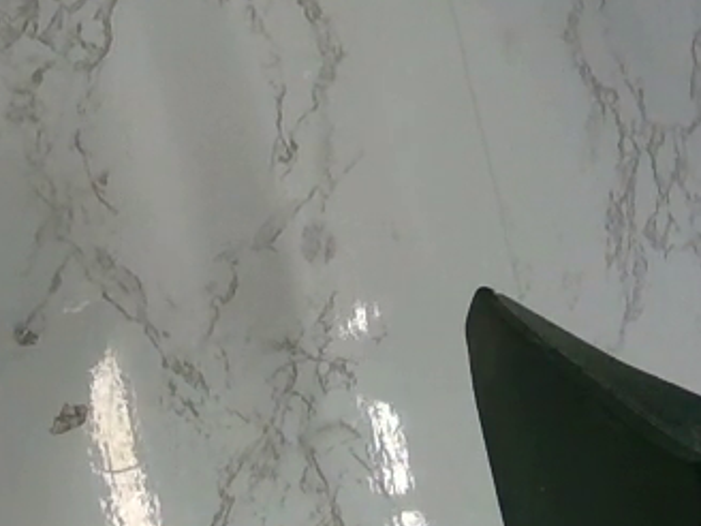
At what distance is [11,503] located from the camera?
20.7 cm

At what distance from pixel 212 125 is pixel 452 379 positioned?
11.9 cm

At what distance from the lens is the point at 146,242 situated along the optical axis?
0.233 meters

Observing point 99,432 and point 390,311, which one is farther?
point 390,311

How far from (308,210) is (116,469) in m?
0.097

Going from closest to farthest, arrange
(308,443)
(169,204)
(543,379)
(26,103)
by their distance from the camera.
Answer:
1. (543,379)
2. (26,103)
3. (169,204)
4. (308,443)

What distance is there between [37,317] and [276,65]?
108 millimetres

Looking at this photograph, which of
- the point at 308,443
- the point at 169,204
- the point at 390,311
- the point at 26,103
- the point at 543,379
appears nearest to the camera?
the point at 543,379

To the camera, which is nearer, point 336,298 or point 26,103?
point 26,103

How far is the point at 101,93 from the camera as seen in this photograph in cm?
22.7

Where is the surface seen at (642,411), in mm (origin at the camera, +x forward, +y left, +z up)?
(100, -32, -16)

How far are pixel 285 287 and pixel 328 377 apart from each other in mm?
31

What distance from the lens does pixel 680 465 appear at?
85 millimetres

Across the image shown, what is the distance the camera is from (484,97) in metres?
0.310

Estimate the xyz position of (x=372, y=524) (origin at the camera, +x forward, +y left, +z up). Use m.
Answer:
(0.270, -0.006, -0.082)

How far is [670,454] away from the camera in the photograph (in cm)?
8.7

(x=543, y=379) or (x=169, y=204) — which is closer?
(x=543, y=379)

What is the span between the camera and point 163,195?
0.236 m

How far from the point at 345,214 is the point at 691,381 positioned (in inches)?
7.02

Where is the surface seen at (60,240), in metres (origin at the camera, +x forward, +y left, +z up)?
(0.218, 0.078, 0.006)

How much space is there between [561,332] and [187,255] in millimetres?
133

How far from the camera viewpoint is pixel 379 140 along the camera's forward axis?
281 mm

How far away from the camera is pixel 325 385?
0.264m
